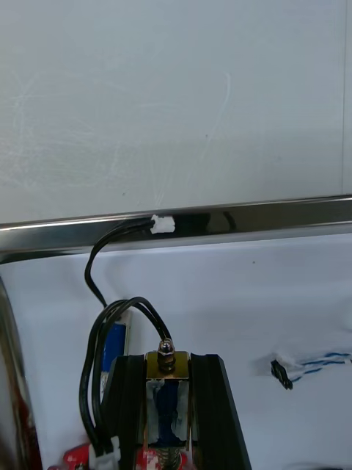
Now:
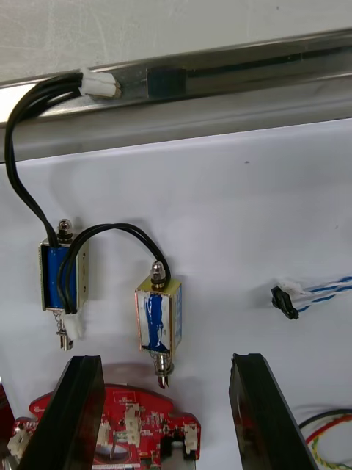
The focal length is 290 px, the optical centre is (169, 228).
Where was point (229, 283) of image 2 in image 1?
[237, 354]
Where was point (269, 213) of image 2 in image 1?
[270, 301]
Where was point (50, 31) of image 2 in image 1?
[114, 163]
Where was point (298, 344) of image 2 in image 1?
[292, 408]
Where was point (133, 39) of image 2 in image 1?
[175, 171]
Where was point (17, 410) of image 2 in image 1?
[45, 460]
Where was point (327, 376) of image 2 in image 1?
[316, 438]
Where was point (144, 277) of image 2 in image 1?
hidden
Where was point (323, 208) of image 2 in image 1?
[312, 298]
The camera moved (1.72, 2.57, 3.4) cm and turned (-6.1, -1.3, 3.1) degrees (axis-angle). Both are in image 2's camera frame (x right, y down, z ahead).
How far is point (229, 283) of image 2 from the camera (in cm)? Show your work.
Match in image 1: (237, 354)
Lens distortion: small
Without the rotation = (237, 354) rotated by (6.1, 1.3, -3.1) degrees = (247, 316)
Shift in y = 316 - 283 = 33 px
Pixels from centre = 316 - 228 = 88 px
Depth = (focal length * move down - pixels from centre * move ahead) / shift = (290 * 2.57 - 88 * 3.4) / 33 = (745.3 - 299.2) / 33 = 446.1 / 33 = 13.5 cm
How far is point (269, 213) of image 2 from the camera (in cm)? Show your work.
Match in image 1: (270, 301)
Lens distortion: small
Without the rotation = (270, 301) rotated by (6.1, 1.3, -3.1) degrees = (278, 264)
Shift in y = 264 - 213 = 51 px
Pixels from centre = 264 - 228 = 36 px
Depth = (focal length * move down - pixels from centre * move ahead) / shift = (290 * 2.57 - 36 * 3.4) / 51 = (745.3 - 122.4) / 51 = 622.9 / 51 = 12.2 cm
